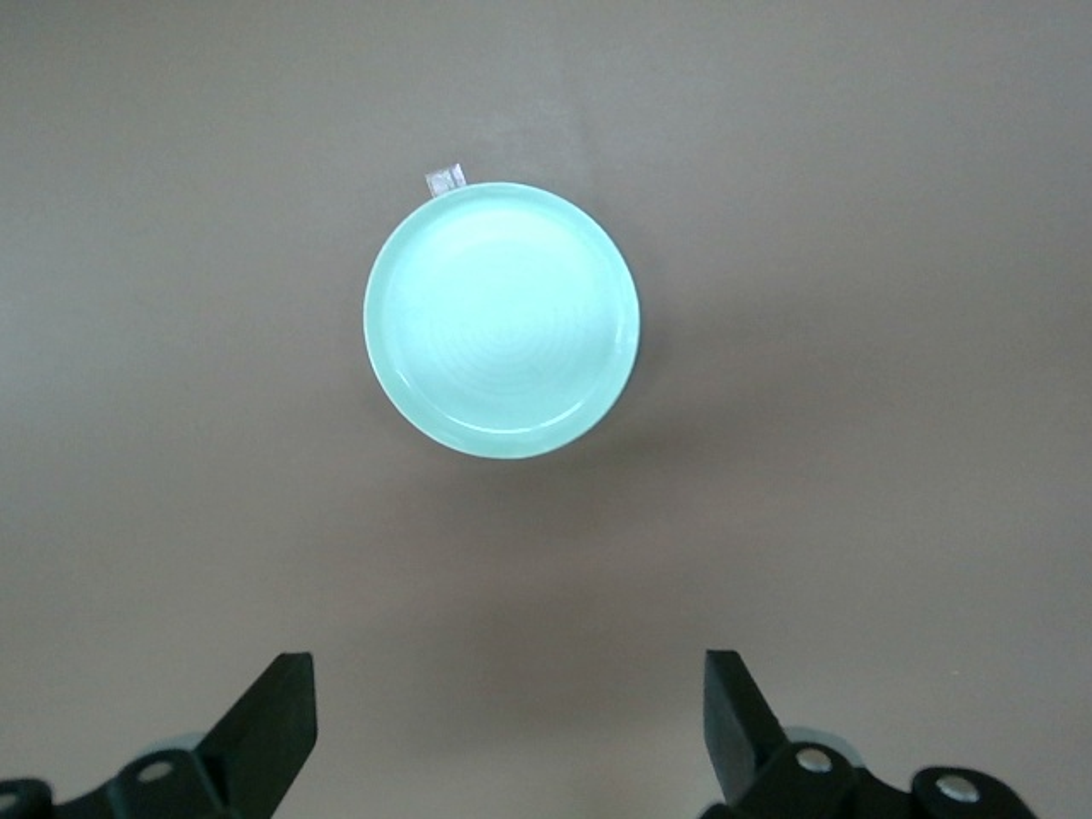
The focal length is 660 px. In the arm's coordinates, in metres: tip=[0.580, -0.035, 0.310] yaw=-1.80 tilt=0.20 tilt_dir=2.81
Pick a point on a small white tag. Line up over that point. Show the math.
Small white tag: at (446, 176)
Where the gripper would land: (545, 379)
Offset right in the picture ≈ -0.063 m
Offset up in the picture ≈ 0.135 m
Picture right, in the arm's axes = (cos(yaw), sin(yaw)) = (cos(-1.80), sin(-1.80)) = (-0.227, -0.974)
Picture up, in the arm's axes = (-sin(yaw), cos(yaw)) = (0.974, -0.227)
Move = offset right · picture right + offset up · picture up = -0.063 · (-0.227, -0.974) + 0.135 · (0.974, -0.227) = (0.146, 0.031) m
Target = tip + move = (0.580, -0.035) + (0.146, 0.031) = (0.726, -0.004) m
Length of the move = √(0.146² + 0.031²) = 0.149 m
Already lined up (within 0.02 m)? 0.149 ≥ 0.02, so no
